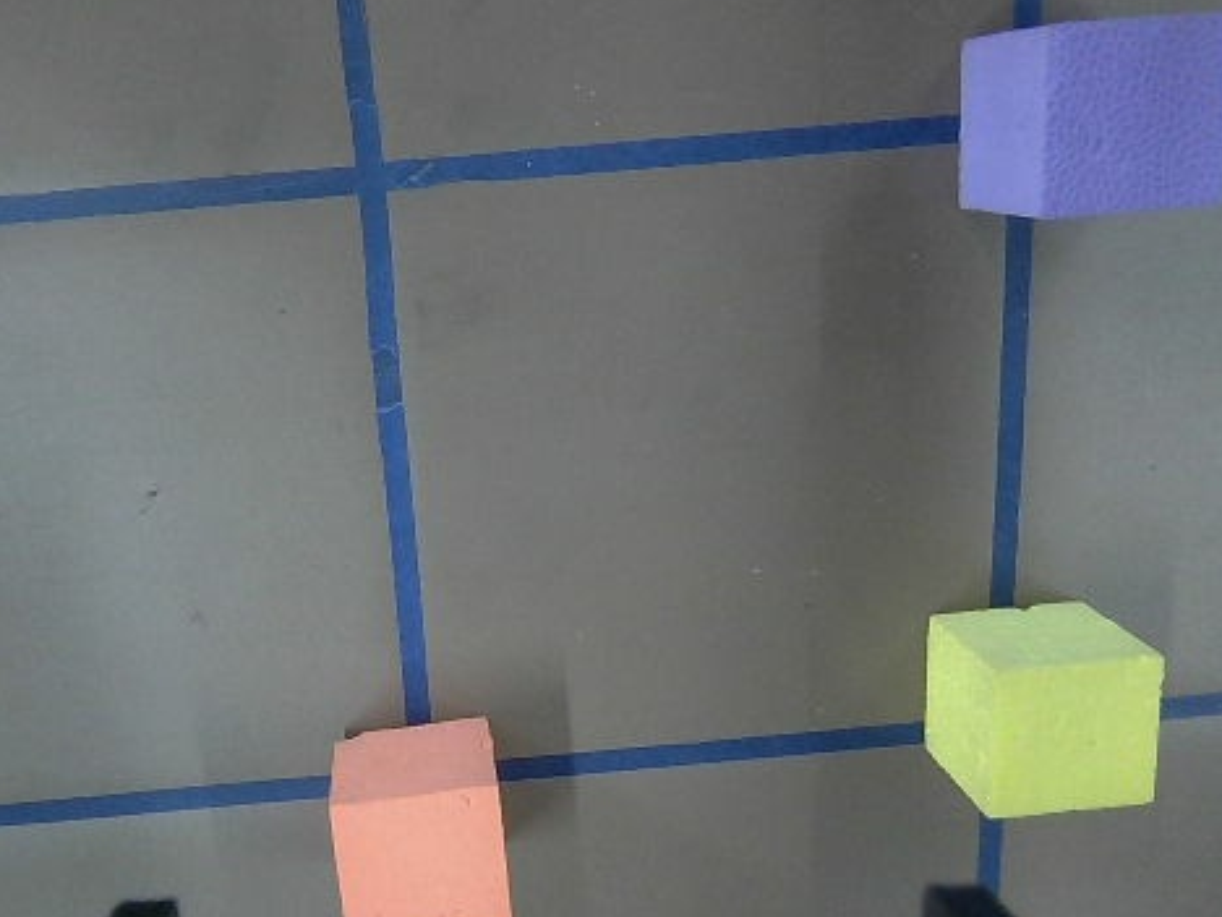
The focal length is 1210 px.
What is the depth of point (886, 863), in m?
0.518
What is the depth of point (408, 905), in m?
0.444
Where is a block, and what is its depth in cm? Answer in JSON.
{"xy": [1103, 116], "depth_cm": 37.9}
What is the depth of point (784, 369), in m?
0.461
